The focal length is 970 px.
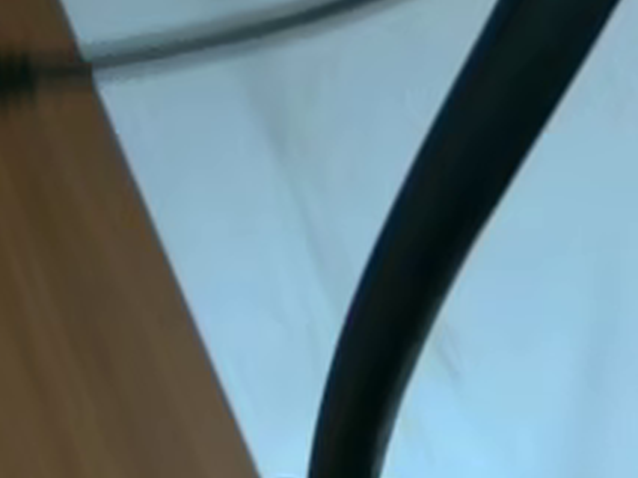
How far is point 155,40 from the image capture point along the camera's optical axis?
0.517 m

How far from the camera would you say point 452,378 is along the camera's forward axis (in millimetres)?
463

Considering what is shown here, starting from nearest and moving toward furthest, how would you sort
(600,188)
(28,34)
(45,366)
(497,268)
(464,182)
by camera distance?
1. (464,182)
2. (600,188)
3. (497,268)
4. (45,366)
5. (28,34)

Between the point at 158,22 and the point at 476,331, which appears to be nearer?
the point at 476,331

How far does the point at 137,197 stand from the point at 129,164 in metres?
0.020

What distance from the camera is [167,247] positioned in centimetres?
57.0

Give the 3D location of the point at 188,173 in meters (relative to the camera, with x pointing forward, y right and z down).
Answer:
(0.536, -0.072, -0.037)

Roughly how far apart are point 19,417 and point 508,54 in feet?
1.520

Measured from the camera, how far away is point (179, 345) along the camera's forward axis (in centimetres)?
56.3

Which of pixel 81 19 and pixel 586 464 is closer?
pixel 586 464

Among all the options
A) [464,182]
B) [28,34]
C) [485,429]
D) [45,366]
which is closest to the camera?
[464,182]

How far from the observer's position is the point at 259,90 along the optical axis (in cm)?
48.0

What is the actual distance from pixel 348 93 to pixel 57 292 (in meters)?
0.194

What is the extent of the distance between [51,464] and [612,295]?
0.290 meters

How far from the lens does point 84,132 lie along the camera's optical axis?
1.805ft

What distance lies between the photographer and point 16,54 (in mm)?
532

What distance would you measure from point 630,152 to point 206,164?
239mm

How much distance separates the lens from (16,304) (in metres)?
0.502

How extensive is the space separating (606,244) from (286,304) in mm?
191

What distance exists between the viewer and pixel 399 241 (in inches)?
3.04

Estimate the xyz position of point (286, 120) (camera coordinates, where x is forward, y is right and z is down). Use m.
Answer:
(0.476, -0.016, -0.059)

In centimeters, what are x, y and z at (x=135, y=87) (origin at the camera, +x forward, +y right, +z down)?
(54.1, -10.3, -8.5)

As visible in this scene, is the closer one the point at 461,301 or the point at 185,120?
the point at 461,301
